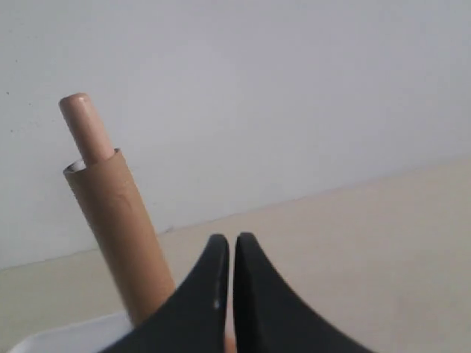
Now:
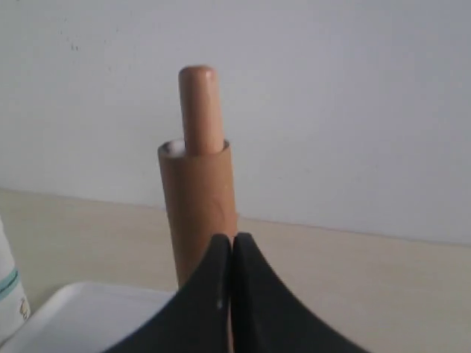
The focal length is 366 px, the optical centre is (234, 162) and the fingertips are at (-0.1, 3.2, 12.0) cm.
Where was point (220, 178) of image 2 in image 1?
[119, 176]
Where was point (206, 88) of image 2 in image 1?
[83, 109]
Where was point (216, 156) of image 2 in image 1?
[110, 160]
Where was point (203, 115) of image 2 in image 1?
[88, 131]
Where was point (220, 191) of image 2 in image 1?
[123, 187]
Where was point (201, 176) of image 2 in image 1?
[103, 178]
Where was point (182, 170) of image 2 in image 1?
[87, 179]
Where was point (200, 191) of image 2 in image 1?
[106, 190]
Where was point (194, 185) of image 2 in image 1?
[99, 187]
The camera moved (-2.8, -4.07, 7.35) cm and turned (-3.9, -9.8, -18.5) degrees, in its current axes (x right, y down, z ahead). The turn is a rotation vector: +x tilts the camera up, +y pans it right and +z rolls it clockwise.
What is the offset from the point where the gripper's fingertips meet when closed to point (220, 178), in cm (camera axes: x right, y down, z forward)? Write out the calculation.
In image 1: (119, 176)
Lens distortion: small
Corrected for the turn = (119, 176) rotated by (3.9, 9.8, 18.5) degrees = (189, 125)
Shift in y = 125 − 178 = -53 px
Pixels from centre = 125 − 162 = -37 px
Depth = (focal length × move down − pixels from centre × move ahead) ÷ shift = (366 × (-4.07) − (-37) × 7.35) ÷ (-53) = (-1489.62 − (-271.95)) ÷ (-53) = -1217.67 ÷ (-53) = 23.0 cm
Right of the camera = (x − centre x) × depth ÷ focal length = (220 − 234) × 23.0 ÷ 366 = -0.9 cm
Down from the camera = (y − centre y) × depth ÷ focal length = (178 − 162) × 23.0 ÷ 366 = 1.0 cm
Offset = (right, down, depth) − fingertips = (-0.9, 1.0, 23.0) − (-0.1, 3.2, 12.0) = (-0.8, -2.2, 11.0) cm
If I closed now, would that point be between the fingertips? no
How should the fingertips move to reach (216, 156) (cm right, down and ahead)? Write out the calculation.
In image 1: (110, 160)
Lens distortion: small
Corrected for the turn = (110, 160) rotated by (3.9, 9.8, 18.5) degrees = (186, 108)
Shift in y = 108 − 156 = -48 px
Pixels from centre = 108 − 162 = -54 px
Depth = (focal length × move down − pixels from centre × move ahead) ÷ shift = (366 × (-4.07) − (-54) × 7.35) ÷ (-48) = (-1489.62 − (-396.9)) ÷ (-48) = -1092.72 ÷ (-48) = 22.8 cm
Right of the camera = (x − centre x) × depth ÷ focal length = (216 − 234) × 22.8 ÷ 366 = -1.1 cm
Down from the camera = (y − centre y) × depth ÷ focal length = (156 − 162) × 22.8 ÷ 366 = -0.4 cm
Offset = (right, down, depth) − fingertips = (-1.1, -0.4, 22.8) − (-0.1, 3.2, 12.0) = (-1.0, -3.6, 10.8) cm
If I closed now, would that point be between the fingertips? no
